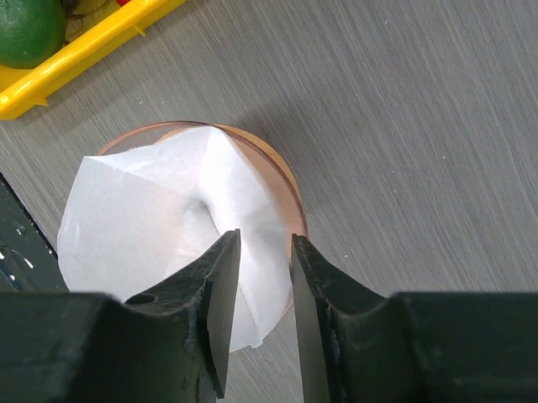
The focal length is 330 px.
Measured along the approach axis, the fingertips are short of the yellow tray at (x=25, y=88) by 17.1 cm.
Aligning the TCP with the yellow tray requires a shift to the left.
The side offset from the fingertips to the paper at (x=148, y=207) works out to 4.8 cm left.
